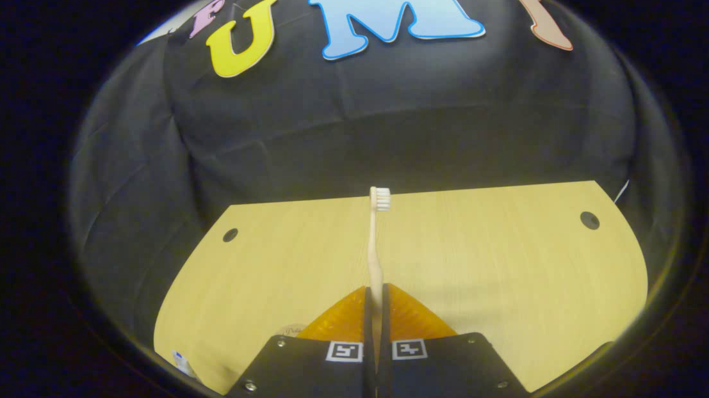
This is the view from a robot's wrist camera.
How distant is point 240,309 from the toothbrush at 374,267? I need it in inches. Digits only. 12.0
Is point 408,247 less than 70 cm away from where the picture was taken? yes
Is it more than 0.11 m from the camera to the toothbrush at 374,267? yes
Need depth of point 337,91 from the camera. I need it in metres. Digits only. 0.405
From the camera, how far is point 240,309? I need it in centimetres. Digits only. 27.6
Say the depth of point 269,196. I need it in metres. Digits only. 0.700
